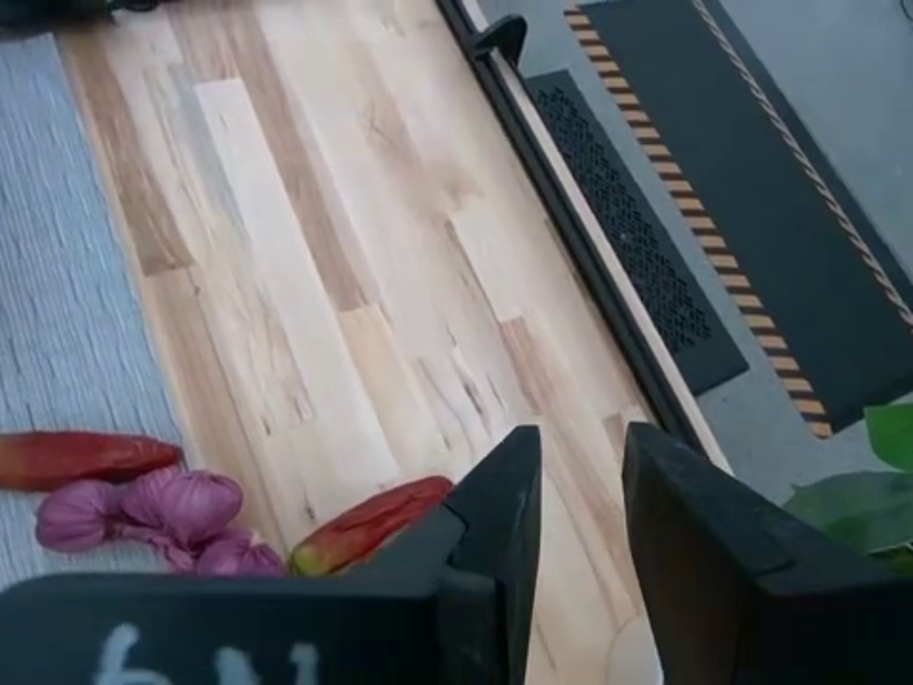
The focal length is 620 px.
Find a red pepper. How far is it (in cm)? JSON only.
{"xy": [33, 463], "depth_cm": 41.3}
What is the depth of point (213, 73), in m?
0.587
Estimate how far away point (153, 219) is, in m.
0.522
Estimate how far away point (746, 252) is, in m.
1.693
